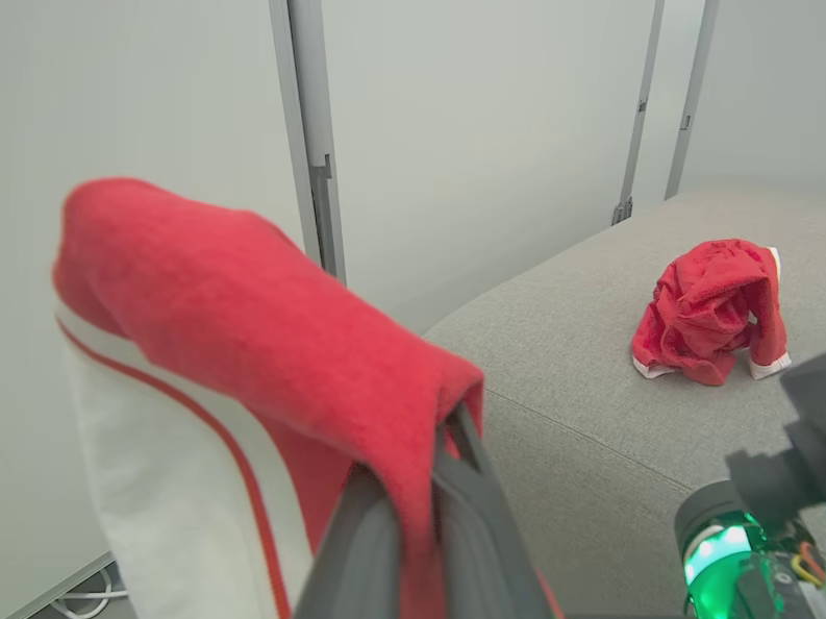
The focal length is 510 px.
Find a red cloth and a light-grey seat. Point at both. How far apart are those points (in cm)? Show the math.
Red cloth: pixel (718, 285), depth ≈ 42.6 cm
Light-grey seat: pixel (606, 439), depth ≈ 44.9 cm
Difference across the image ≈ 15.9 cm
Depth difference = 44.9 − 42.6 = 2.3 cm
Distance = √(difference across the image² + depth difference²) = √(15.9² + 2.3²) = 16.1 cm
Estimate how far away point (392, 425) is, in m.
0.077
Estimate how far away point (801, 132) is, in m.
1.151
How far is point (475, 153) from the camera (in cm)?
96.2
